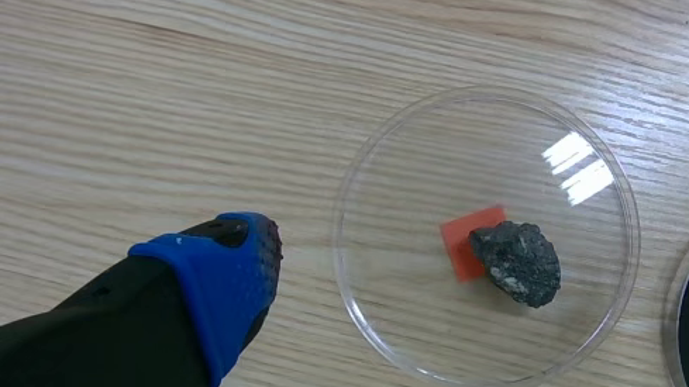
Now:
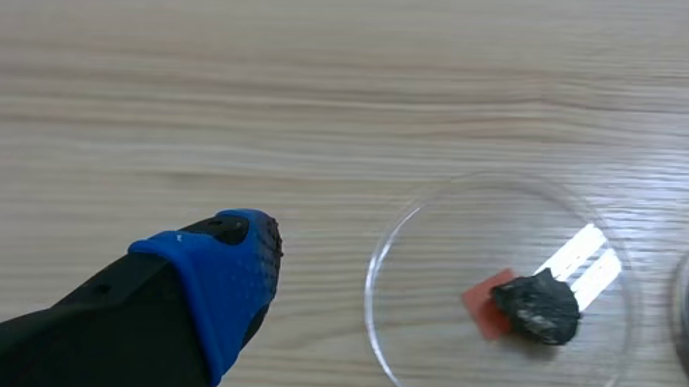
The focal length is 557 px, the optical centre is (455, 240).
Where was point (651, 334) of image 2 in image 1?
[637, 306]
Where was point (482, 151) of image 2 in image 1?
[502, 53]
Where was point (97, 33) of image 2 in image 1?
out of view
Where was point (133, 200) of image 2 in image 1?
[100, 52]
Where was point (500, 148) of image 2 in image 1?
[525, 53]
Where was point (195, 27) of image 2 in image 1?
out of view
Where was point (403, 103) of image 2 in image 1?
out of view
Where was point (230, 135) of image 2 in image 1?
out of view
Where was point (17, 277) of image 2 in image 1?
out of view
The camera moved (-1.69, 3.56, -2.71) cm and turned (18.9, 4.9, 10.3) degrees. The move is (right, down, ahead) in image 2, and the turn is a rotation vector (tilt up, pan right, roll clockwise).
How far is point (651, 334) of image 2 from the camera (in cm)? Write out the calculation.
Same point in image 1: (637, 306)
Lens distortion: small
Without the rotation = (637, 306) rotated by (-18.9, -4.9, -10.3) degrees = (626, 469)
Parallax in y = 469 − 334 = 135 px
Pixels from centre = 469 − 240 = 229 px
Depth = (focal length × move down − pixels from centre × move ahead) / parallax = (557 × 3.56 − 229 × (-2.71)) / 135 = (1982.92 − (-620.59)) / 135 = 2603.51 / 135 = 19.3 cm
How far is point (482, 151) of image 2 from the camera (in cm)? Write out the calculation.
Same point in image 1: (502, 53)
Lens distortion: small
Without the rotation = (502, 53) rotated by (-18.9, -4.9, -10.3) degrees = (437, 242)
Parallax in y = 242 − 151 = 91 px
Pixels from centre = 242 − 240 = 2 px
Depth = (focal length × move down − pixels from centre × move ahead) / parallax = (557 × 3.56 − 2 × (-2.71)) / 91 = (1982.92 − (-5.42)) / 91 = 1988.34 / 91 = 21.8 cm
